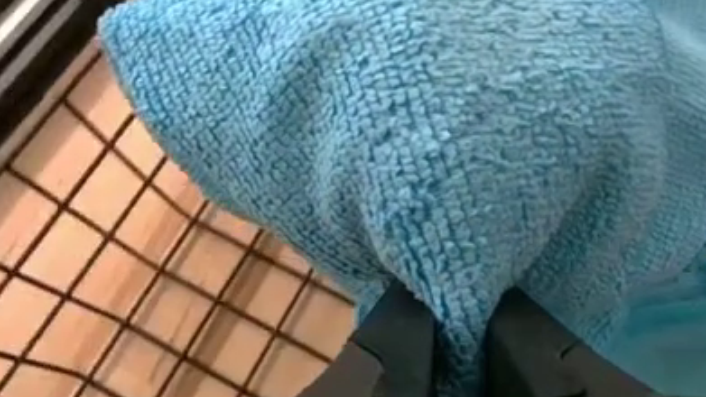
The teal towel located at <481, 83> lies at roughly four inches from the camera.
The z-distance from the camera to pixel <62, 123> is eleven inches.
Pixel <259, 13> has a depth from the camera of four inches.
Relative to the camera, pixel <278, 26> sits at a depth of four inches.
